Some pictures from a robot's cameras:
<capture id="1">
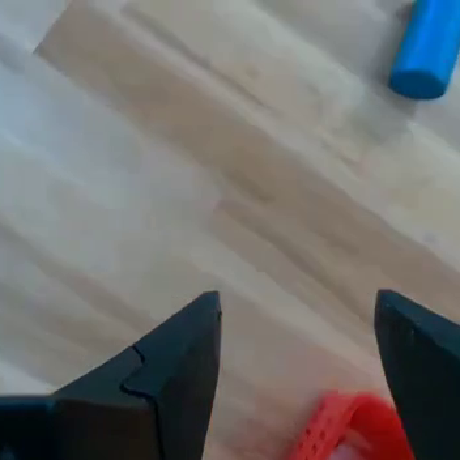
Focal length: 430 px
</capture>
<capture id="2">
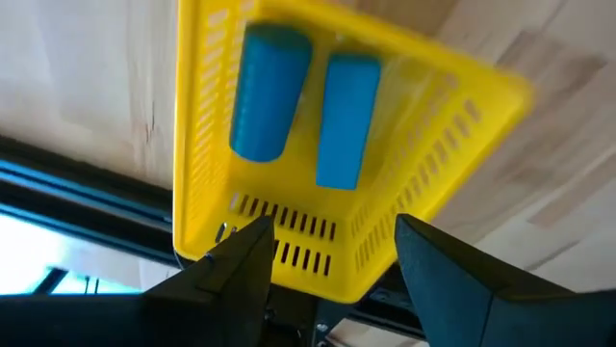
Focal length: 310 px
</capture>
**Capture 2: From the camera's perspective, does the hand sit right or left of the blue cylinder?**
Right.

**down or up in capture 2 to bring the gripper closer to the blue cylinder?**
Up.

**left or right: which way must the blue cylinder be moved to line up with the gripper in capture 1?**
Left.

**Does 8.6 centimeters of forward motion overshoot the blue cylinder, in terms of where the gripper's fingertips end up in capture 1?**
Nope.

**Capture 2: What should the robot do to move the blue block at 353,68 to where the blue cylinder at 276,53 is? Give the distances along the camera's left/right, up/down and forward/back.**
Left by 3.3 centimeters / up by 0.3 centimeters / back by 1.1 centimeters.

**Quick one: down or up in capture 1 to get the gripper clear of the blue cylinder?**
Down.

